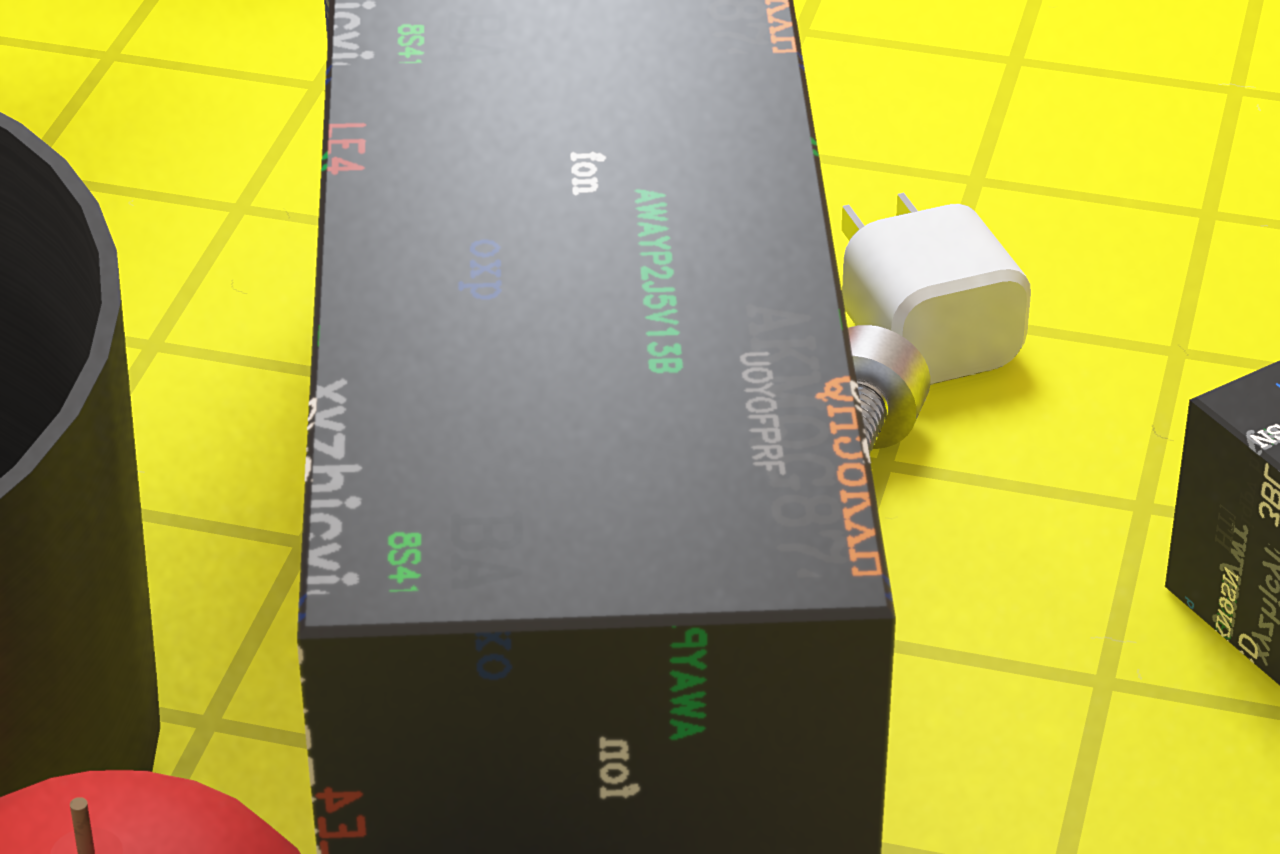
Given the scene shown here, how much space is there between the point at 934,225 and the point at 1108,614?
9.8cm

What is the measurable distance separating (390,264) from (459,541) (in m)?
0.045

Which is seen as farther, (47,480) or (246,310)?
(246,310)

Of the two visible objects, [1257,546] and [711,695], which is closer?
[711,695]

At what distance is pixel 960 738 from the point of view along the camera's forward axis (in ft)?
1.901

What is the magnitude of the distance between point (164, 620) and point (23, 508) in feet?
0.382

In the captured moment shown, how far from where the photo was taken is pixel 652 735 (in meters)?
0.299

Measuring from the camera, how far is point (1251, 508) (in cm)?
57.7

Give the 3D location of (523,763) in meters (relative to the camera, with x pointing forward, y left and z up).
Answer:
(0.301, 0.011, -0.031)

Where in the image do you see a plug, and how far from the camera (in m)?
(937, 286), 0.644 m

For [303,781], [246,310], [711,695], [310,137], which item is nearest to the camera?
[711,695]

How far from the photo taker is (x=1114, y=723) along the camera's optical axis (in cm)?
58.2

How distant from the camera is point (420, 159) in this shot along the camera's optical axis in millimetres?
348

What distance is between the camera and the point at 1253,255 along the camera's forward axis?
0.696 metres

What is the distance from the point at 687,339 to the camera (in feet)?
1.060

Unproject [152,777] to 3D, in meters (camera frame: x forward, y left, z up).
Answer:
(0.485, 0.073, -0.053)

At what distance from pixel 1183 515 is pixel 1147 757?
0.049 metres

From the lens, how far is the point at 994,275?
2.125 feet
